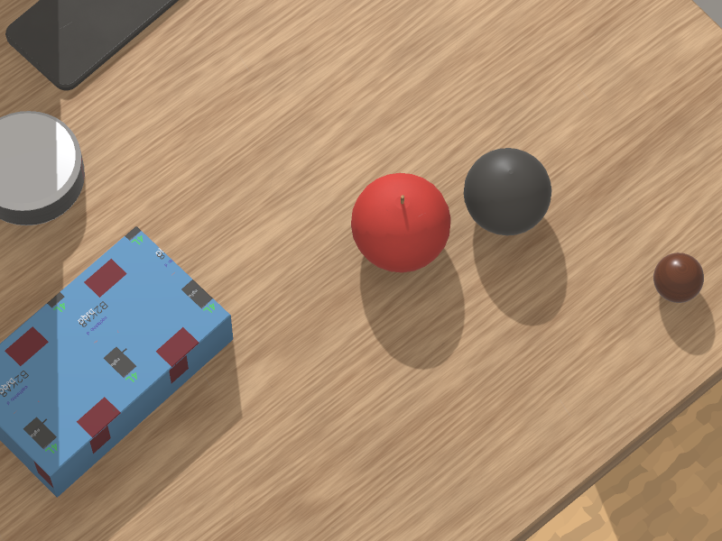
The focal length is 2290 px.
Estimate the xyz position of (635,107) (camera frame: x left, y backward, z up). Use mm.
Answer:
(-217, -1804, 128)

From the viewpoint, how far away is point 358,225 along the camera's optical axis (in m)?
1.70

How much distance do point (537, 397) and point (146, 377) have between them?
291 millimetres

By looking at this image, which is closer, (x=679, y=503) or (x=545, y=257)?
(x=545, y=257)

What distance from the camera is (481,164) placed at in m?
1.72

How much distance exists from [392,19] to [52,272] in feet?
1.12

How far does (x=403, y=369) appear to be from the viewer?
1710mm

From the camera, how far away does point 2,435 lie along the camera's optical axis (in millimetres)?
1659

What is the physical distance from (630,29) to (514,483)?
39.8 cm

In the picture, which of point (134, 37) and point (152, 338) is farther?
point (134, 37)

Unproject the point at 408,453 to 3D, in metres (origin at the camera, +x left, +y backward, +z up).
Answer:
(-0.035, -1.683, -0.134)

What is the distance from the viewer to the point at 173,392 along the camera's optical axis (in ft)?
5.57

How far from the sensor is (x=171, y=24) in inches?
72.03

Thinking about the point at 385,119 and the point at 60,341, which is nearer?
the point at 60,341

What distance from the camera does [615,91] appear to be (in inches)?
71.25

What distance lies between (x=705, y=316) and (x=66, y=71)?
0.53 m

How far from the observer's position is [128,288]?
168.2 cm
